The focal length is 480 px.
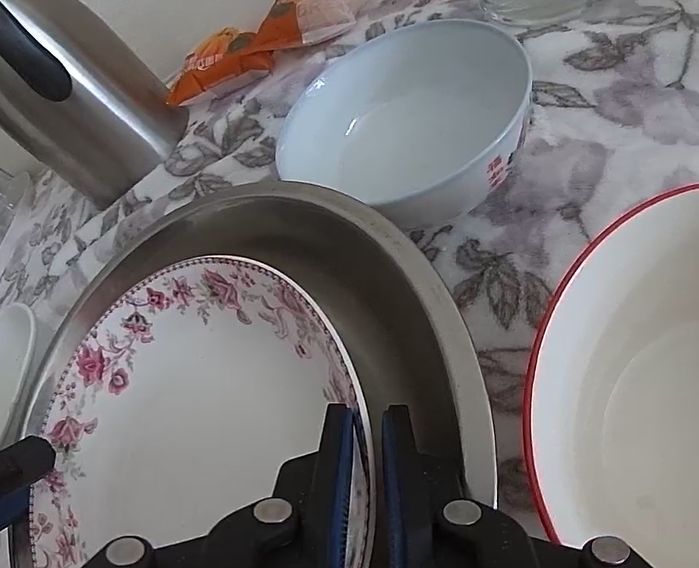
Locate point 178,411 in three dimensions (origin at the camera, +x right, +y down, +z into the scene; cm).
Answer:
(-7.2, 5.3, 18.8)

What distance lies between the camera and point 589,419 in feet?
0.43

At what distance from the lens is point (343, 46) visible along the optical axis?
1.048ft

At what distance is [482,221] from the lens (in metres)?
0.20

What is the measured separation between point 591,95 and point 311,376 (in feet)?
0.62

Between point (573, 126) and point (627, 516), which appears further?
point (573, 126)

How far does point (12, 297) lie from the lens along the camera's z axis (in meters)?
0.44

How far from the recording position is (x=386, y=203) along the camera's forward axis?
6.23 inches

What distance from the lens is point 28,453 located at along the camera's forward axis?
163mm

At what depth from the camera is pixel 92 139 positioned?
0.34m

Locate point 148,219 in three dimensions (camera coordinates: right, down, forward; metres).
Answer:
(-0.147, -0.047, 0.328)

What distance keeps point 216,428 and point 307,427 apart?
0.149 feet

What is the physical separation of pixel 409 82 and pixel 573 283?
0.496ft

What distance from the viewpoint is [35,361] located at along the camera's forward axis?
0.23 meters

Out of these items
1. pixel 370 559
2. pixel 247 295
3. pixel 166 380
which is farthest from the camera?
pixel 166 380

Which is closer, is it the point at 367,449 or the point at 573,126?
the point at 367,449

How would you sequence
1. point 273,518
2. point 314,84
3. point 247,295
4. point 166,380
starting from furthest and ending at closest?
point 314,84
point 166,380
point 247,295
point 273,518

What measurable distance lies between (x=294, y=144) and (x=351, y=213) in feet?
0.25

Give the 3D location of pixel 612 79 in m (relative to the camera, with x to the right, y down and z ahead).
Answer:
(0.132, -0.105, 0.202)

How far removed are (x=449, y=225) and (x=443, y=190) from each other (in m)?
0.05

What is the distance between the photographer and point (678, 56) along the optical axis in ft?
0.61

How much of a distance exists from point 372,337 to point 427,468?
49 millimetres

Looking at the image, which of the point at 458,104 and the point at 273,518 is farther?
the point at 458,104
